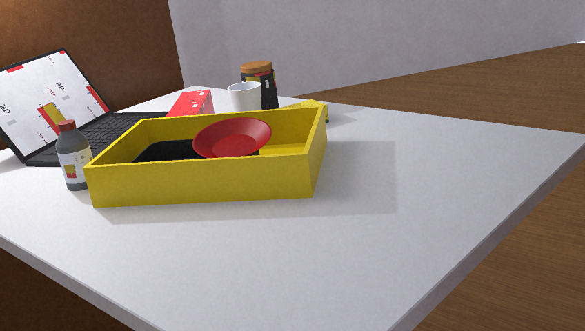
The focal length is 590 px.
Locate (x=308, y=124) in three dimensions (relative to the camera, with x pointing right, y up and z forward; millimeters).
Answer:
(32, 81, 1171)

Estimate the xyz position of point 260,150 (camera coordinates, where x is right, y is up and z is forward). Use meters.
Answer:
(-0.063, 0.029, 1.176)

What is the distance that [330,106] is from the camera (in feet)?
4.628

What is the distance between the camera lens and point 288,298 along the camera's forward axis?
2.295ft

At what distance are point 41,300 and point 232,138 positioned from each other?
2.862 ft

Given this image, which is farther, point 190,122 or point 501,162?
point 190,122

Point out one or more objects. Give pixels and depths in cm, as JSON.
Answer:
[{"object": "laptop", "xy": [52, 101], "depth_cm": 140.6}, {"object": "plate", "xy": [232, 138], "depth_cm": 110.1}, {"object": "bottle", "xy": [73, 154], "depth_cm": 107.6}]

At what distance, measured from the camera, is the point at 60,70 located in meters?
1.474

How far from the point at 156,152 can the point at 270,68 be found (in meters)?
0.333

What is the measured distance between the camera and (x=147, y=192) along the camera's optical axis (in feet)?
3.252

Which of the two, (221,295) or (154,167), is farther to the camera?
(154,167)

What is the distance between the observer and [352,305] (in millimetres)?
673

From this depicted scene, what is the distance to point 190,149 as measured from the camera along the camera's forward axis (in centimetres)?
117.2

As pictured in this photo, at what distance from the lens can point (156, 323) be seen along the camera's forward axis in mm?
685

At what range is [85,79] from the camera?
60.27 inches

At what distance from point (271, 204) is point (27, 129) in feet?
2.206

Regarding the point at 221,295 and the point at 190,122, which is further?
the point at 190,122

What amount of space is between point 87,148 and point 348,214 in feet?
1.701
